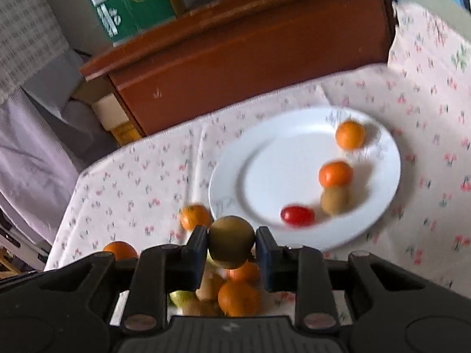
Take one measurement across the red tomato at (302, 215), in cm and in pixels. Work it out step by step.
Actual size ≈ 3.1 cm
Edge pixels: (280, 215), (315, 215)
Apparent size = 315 − 280 = 35 px
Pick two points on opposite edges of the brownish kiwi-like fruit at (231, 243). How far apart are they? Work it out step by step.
Actual size ≈ 2.6 cm
Edge pixels: (231, 215), (231, 269)
Apparent size = 269 − 215 = 54 px
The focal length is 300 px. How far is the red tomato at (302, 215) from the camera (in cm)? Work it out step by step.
Distance = focal length × actual size ÷ apparent size = 300 × 3.1 ÷ 35 = 26.6 cm
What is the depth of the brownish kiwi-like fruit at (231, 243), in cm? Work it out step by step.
Distance = focal length × actual size ÷ apparent size = 300 × 2.6 ÷ 54 = 14.4 cm
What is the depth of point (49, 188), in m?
0.633
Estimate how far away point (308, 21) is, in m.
0.378
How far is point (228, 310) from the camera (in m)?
0.216
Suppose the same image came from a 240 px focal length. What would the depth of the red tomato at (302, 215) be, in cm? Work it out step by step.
Distance = focal length × actual size ÷ apparent size = 240 × 3.1 ÷ 35 = 21.3 cm
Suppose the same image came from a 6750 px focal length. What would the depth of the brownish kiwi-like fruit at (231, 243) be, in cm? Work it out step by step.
Distance = focal length × actual size ÷ apparent size = 6750 × 2.6 ÷ 54 = 325.0 cm
